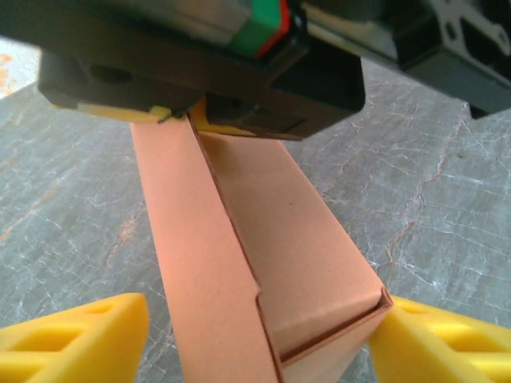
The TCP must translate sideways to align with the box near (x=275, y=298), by 0.2 inches right.
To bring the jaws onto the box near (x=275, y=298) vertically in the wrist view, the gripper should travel 0.6 inches up.
